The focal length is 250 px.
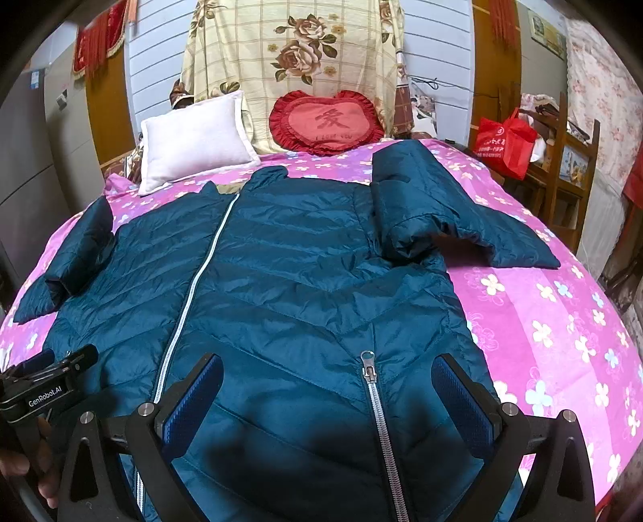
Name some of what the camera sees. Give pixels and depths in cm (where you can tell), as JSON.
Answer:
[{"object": "pink sheet", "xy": [563, 329]}, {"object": "red heart cushion", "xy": [326, 125], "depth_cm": 81.5}, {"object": "white pillow", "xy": [197, 141], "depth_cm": 64.3}, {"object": "red bag", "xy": [502, 141], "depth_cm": 75.4}]

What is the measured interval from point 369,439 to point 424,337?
93 millimetres

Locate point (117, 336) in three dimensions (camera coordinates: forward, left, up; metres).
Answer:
(0.190, 0.215, -0.054)

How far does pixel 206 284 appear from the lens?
25.3 centimetres

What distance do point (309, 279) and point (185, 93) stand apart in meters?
0.985

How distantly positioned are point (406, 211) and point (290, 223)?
17.6 cm

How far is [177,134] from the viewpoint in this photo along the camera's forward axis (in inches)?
24.73

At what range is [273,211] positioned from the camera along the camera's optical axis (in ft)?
1.211

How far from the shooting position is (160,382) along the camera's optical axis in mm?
167

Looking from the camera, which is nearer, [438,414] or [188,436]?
[188,436]

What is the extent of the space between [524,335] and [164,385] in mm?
364

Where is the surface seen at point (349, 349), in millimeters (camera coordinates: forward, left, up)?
(189, -20, -51)

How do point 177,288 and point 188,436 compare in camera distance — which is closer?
point 188,436

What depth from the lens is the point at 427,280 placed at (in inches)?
9.18

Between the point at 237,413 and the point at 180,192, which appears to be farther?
the point at 180,192

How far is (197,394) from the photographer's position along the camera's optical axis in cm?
8.2

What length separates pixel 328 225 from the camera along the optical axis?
347mm

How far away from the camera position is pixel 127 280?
26.7 centimetres
